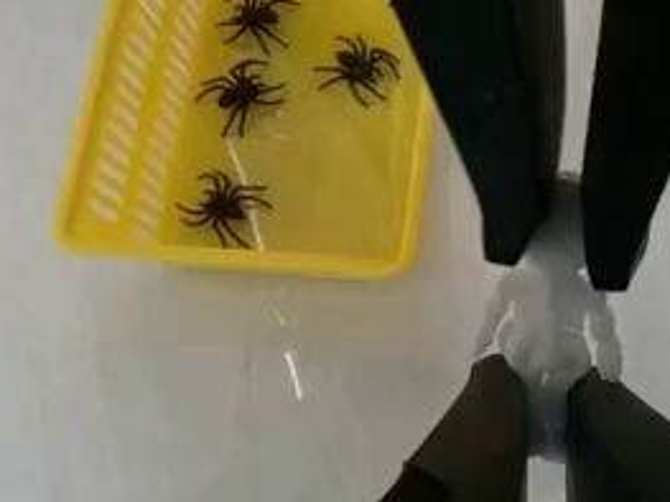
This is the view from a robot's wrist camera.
Question: Please determine whether pixel (x=413, y=500) is closer to the camera than pixel (x=151, y=6). Reply YES or NO.
Answer: YES.

Question: Tell me the distance from the camera to pixel (x=363, y=426). Answer in centimetres. Tell me briefly.
Answer: The distance between the lens and pixel (x=363, y=426) is 28.9 centimeters.

Question: If I'm looking through this camera, how far away is pixel (x=475, y=268) (centimetres)? Tell me briefly.
Answer: The range from the camera to pixel (x=475, y=268) is 30.0 centimeters.

Question: What's the 3D distance pixel (x=475, y=268) to pixel (x=452, y=375) (centimetres)? Answer in a sentence.
Answer: Measured point to point, pixel (x=475, y=268) and pixel (x=452, y=375) are 4.0 centimeters apart.

Question: Please identify which of pixel (x=452, y=375) and pixel (x=531, y=90) is nearest the camera. Answer in a sentence.
Answer: Between pixel (x=452, y=375) and pixel (x=531, y=90), the one closer to the camera is pixel (x=531, y=90).

Question: Compute the depth of pixel (x=177, y=276) in camera coordinates. Answer in centimetres. Tell me briefly.
Answer: The camera depth at pixel (x=177, y=276) is 31.8 centimeters.

